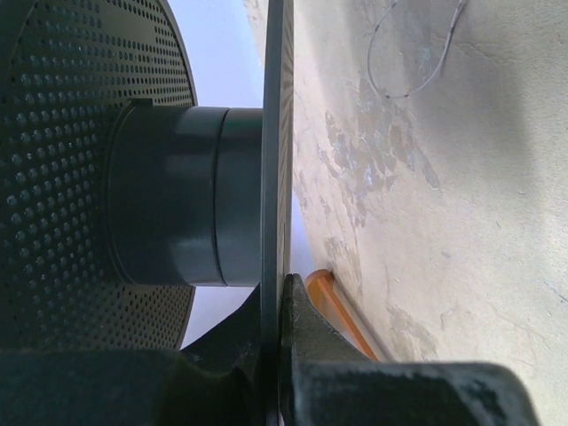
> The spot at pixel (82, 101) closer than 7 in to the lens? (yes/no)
yes
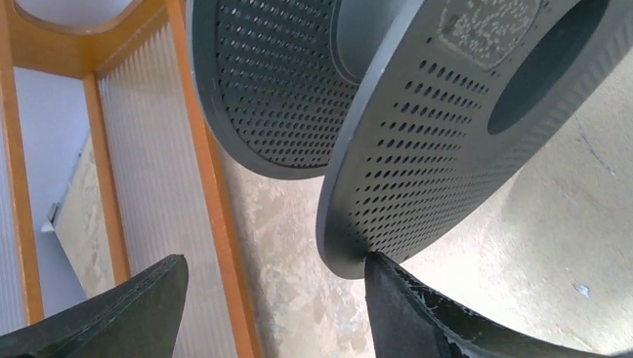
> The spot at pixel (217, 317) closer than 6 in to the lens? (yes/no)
no
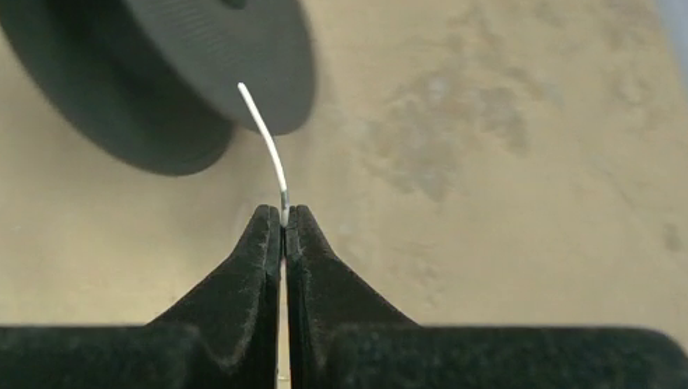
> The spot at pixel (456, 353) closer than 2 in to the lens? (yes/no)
yes
